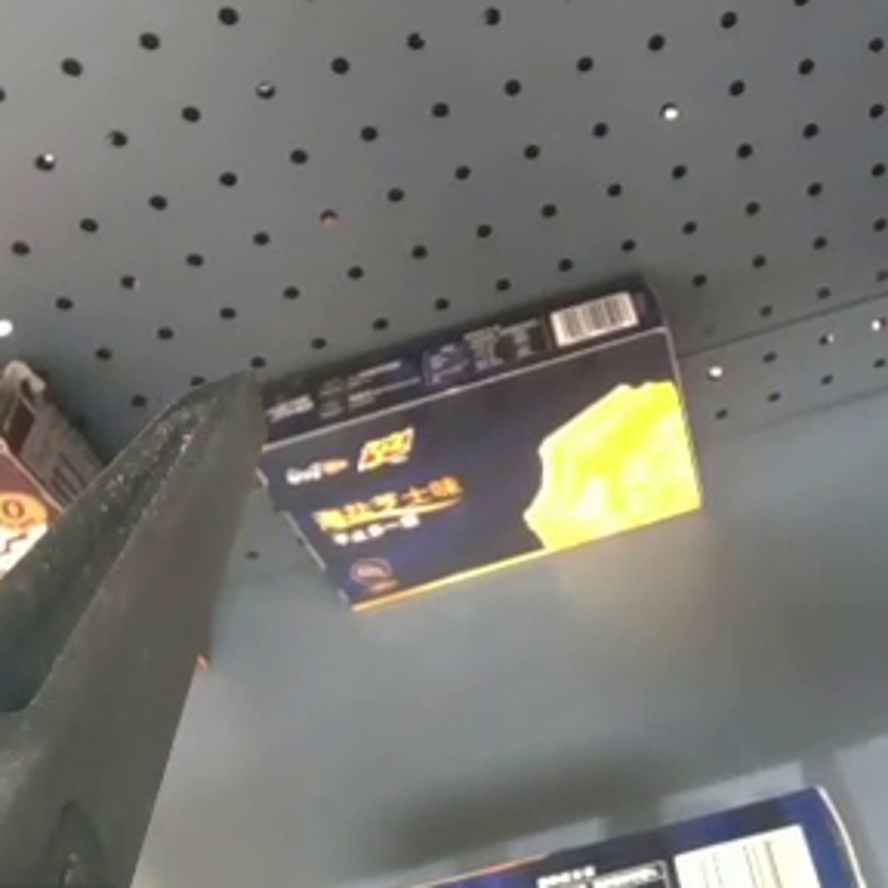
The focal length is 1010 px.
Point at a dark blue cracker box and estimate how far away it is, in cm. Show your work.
Position in the image: (473, 448)
Edge pixels: (275, 508), (680, 387)
Size in the image = √((680 − 275)² + (508 − 387)²) = 423 px
Real size ≈ 16.5 cm
Distance = focal length × real size ÷ size in the image = 1010 × 16.5 ÷ 423 = 39.4 cm
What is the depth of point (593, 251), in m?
0.389
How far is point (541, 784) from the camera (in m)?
0.377
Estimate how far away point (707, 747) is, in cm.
37.3
